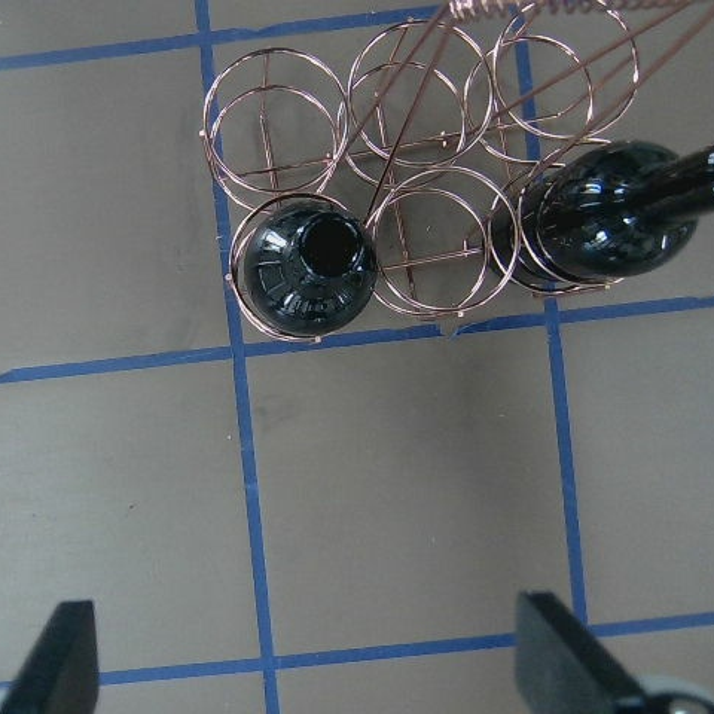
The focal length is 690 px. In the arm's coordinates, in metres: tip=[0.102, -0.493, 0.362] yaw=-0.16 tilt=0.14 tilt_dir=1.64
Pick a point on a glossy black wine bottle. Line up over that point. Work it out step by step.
Glossy black wine bottle: pixel (615, 214)
Going straight down, the gripper lands at: (284, 454)
Gap right in the image ≈ 0.166 m
Gap up in the image ≈ 0.136 m
Image right, in the arm's axes = (cos(yaw), sin(yaw)) = (cos(-0.16), sin(-0.16)) = (0.987, -0.159)
Image up, in the arm's axes = (-sin(yaw), cos(yaw)) = (0.159, 0.987)
Move = gap right × image right + gap up × image up = 0.166 × (0.987, -0.159) + 0.136 × (0.159, 0.987) = (0.185, 0.108) m
Goal = tip + move = (0.102, -0.493) + (0.185, 0.108) = (0.287, -0.385) m
Distance to move = √(0.185² + 0.108²) = 0.214 m
Lined up already (within 0.02 m)? 0.214 ≥ 0.02, so no
